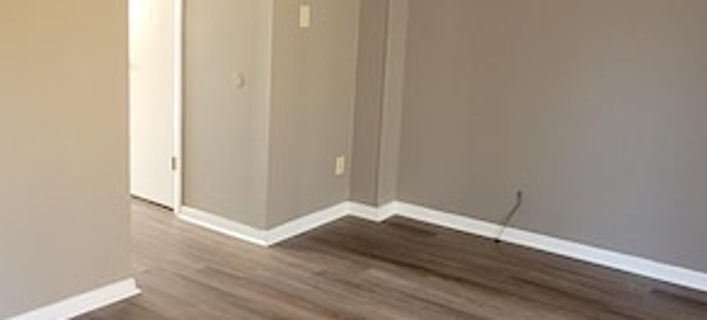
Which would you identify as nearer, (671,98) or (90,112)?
(90,112)

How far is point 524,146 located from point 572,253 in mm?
597

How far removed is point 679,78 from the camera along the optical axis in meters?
3.38

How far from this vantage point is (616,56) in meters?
3.52

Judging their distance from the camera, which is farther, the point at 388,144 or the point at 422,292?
the point at 388,144

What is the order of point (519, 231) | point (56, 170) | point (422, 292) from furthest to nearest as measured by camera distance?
point (519, 231)
point (422, 292)
point (56, 170)

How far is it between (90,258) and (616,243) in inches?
98.2

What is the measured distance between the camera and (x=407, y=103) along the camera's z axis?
13.9 ft

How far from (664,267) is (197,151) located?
2478mm

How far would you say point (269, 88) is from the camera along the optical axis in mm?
3641

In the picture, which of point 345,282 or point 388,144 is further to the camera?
point 388,144

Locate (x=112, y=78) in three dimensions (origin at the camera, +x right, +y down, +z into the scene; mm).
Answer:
(-962, -325, 2850)

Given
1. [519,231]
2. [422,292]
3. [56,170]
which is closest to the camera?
[56,170]

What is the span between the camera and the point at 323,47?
391 centimetres

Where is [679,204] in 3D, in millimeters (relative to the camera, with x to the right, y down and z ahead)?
(1526, 204, 3497)

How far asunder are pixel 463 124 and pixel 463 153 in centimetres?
16

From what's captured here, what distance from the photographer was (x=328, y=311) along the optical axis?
10.1 ft

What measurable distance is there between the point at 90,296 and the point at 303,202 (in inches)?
54.7

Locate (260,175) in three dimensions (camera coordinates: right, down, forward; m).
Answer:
(-0.49, 0.08, 3.79)

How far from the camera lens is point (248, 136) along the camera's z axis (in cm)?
380

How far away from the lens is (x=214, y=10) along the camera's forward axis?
379 cm

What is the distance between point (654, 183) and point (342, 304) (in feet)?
5.29

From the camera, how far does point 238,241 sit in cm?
386
